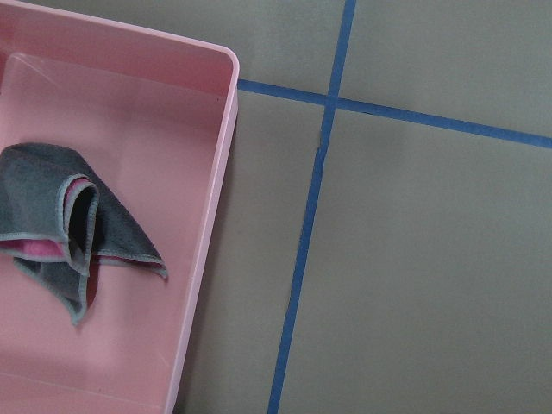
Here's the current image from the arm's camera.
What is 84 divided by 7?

12

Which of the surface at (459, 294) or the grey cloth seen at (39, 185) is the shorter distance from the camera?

Looking at the surface at (459, 294) and the grey cloth seen at (39, 185), the camera sits closer to the grey cloth seen at (39, 185).

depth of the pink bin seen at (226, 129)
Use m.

The z-distance from the camera to the pink bin seen at (226, 129) is 0.284 m.

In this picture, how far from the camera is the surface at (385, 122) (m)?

The range from the camera to the surface at (385, 122) is 0.385 m.

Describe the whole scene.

A pink plastic container sits on the left, with a crumpled piece of fabric inside it. To its right is a plain greyish surface marked with blue lines that cross each other.

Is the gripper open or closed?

The gripper can't be seen in this photo, so there's no way to tell.

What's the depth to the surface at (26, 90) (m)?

The surface at (26, 90) has a depth from the camera of 0.378 m.

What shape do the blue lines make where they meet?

A cross

